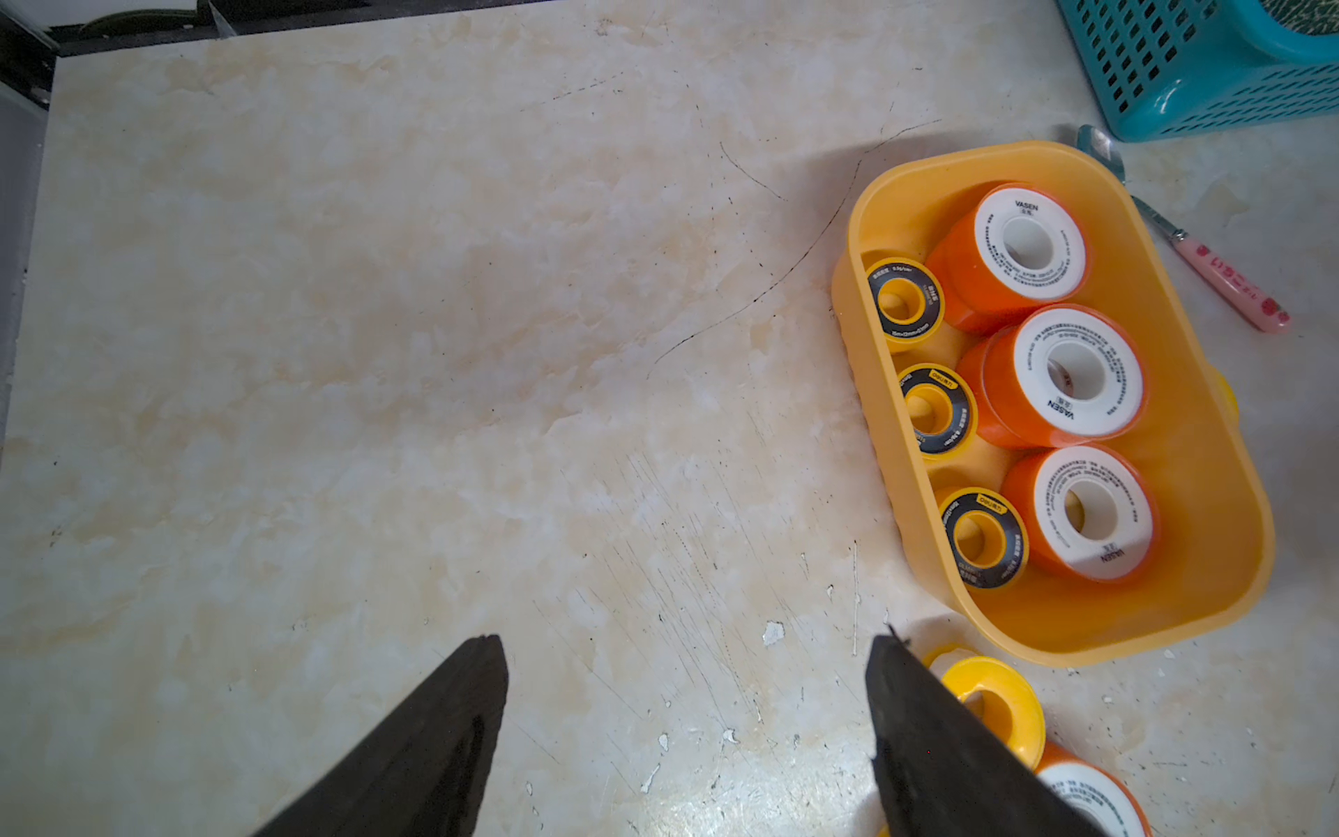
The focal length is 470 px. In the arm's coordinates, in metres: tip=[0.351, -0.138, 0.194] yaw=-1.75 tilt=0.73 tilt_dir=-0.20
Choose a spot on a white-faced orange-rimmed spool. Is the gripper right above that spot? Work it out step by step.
White-faced orange-rimmed spool: at (1081, 782)
Spot straight below the gripper: (668, 584)
Gap right in the picture ≈ 0.201 m
Gap up in the picture ≈ -0.085 m
Picture right, in the arm's axes = (cos(yaw), sin(yaw)) = (cos(-1.75), sin(-1.75)) = (-0.178, -0.984)
Picture up, in the arm's axes = (-sin(yaw), cos(yaw)) = (0.984, -0.178)
Move = gap right × picture right + gap up × picture up = 0.201 × (-0.178, -0.984) + (-0.085) × (0.984, -0.178) = (-0.119, -0.183) m
New position = tip + move = (0.351, -0.138) + (-0.119, -0.183) = (0.232, -0.321) m
Distance to move = √((-0.119)² + (-0.183)²) = 0.218 m
Lined up (within 0.02 m)? 0.218 ≥ 0.02, so no
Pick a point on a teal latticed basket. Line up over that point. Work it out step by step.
Teal latticed basket: at (1192, 65)
Spot straight below the gripper: (668, 584)
Gap right in the picture ≈ 0.313 m
Gap up in the picture ≈ 0.279 m
Picture right, in the arm's axes = (cos(yaw), sin(yaw)) = (cos(-1.75), sin(-1.75)) = (-0.178, -0.984)
Picture up, in the arm's axes = (-sin(yaw), cos(yaw)) = (0.984, -0.178)
Move = gap right × picture right + gap up × picture up = 0.313 × (-0.178, -0.984) + 0.279 × (0.984, -0.178) = (0.219, -0.358) m
New position = tip + move = (0.351, -0.138) + (0.219, -0.358) = (0.570, -0.496) m
Distance to move = √(0.219² + (-0.358)²) = 0.420 m
Lined up before moving (within 0.02 m)? 0.420 ≥ 0.02, so no
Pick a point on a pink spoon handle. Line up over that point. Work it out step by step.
Pink spoon handle: at (1220, 271)
Spot straight below the gripper: (668, 584)
Gap right in the picture ≈ 0.361 m
Gap up in the picture ≈ 0.180 m
Picture right, in the arm's axes = (cos(yaw), sin(yaw)) = (cos(-1.75), sin(-1.75)) = (-0.178, -0.984)
Picture up, in the arm's axes = (-sin(yaw), cos(yaw)) = (0.984, -0.178)
Move = gap right × picture right + gap up × picture up = 0.361 × (-0.178, -0.984) + 0.180 × (0.984, -0.178) = (0.113, -0.387) m
New position = tip + move = (0.351, -0.138) + (0.113, -0.387) = (0.464, -0.525) m
Distance to move = √(0.113² + (-0.387)²) = 0.403 m
Lined up before moving (within 0.02 m)? 0.403 ≥ 0.02, so no
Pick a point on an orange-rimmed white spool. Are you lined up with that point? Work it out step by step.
Orange-rimmed white spool: at (1006, 263)
Spot straight below the gripper: (668, 584)
Gap right in the picture ≈ 0.185 m
Gap up in the picture ≈ 0.161 m
Picture right, in the arm's axes = (cos(yaw), sin(yaw)) = (cos(-1.75), sin(-1.75)) = (-0.178, -0.984)
Picture up, in the arm's axes = (-sin(yaw), cos(yaw)) = (0.984, -0.178)
Move = gap right × picture right + gap up × picture up = 0.185 × (-0.178, -0.984) + 0.161 × (0.984, -0.178) = (0.125, -0.211) m
New position = tip + move = (0.351, -0.138) + (0.125, -0.211) = (0.476, -0.349) m
Distance to move = √(0.125² + (-0.211)²) = 0.245 m
Lined up (within 0.02 m)? 0.245 ≥ 0.02, so no
